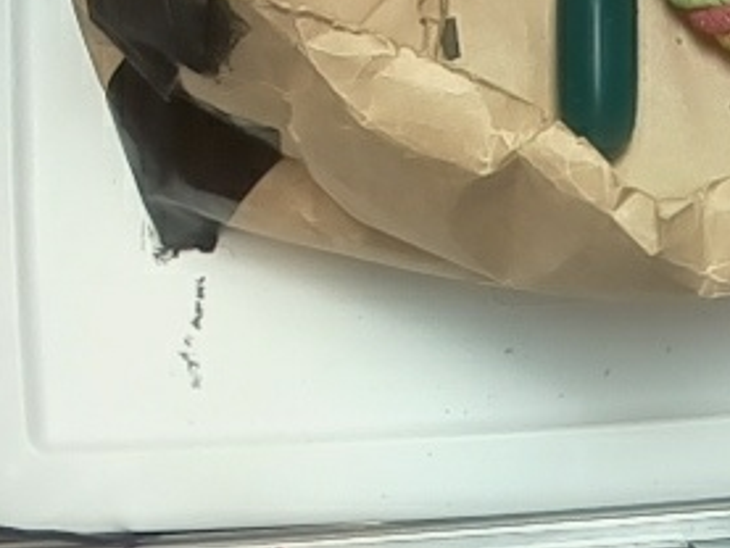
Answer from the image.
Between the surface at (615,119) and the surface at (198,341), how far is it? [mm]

151

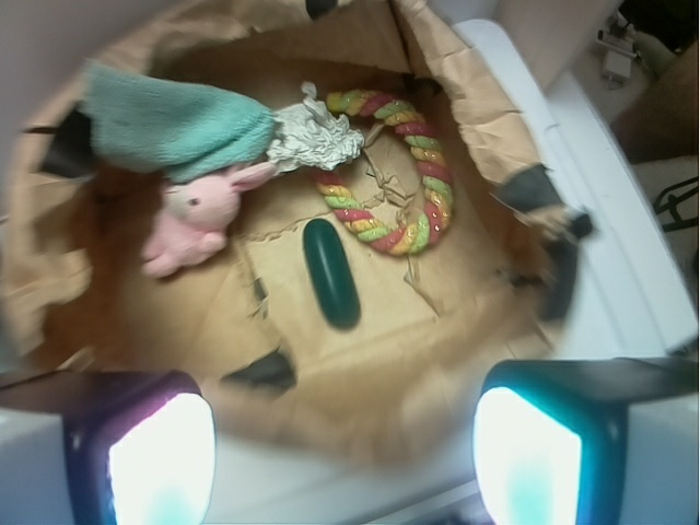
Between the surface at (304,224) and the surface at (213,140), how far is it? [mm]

81

